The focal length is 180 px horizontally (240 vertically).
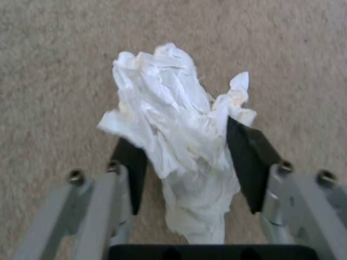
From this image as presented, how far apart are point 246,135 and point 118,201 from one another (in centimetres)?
7.1

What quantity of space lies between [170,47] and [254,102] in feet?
0.249

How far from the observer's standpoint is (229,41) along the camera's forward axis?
5.81 inches

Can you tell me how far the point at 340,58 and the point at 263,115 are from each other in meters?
0.087

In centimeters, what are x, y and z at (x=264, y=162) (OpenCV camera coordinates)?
(4.3, 1.2, 8.1)

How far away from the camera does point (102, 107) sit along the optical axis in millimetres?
125

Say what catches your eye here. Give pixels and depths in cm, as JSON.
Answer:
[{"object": "crumpled white tissue", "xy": [173, 123], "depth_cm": 11.2}]

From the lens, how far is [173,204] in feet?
0.368

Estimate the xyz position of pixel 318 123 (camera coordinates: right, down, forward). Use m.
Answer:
(0.121, -0.003, 0.146)

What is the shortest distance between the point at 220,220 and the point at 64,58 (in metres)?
0.139

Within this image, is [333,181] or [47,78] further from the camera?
[47,78]

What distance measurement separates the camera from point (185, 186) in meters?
0.110

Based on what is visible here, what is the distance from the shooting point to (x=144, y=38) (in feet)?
0.456

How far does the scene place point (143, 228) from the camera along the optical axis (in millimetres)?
116

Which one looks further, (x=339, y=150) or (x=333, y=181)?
(x=339, y=150)

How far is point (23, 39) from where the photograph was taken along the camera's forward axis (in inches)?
4.94

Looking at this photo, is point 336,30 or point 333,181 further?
point 336,30

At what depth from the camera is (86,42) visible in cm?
13.2
